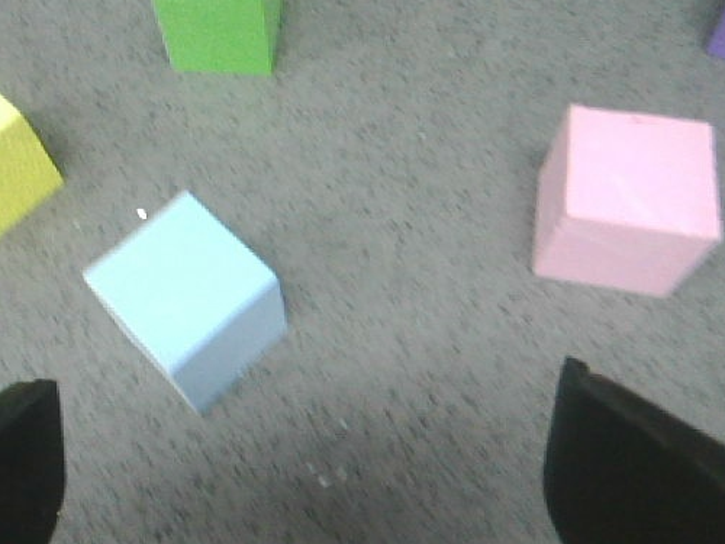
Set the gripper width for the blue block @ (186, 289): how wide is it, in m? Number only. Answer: 0.082
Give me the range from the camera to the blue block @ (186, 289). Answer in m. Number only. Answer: 0.297
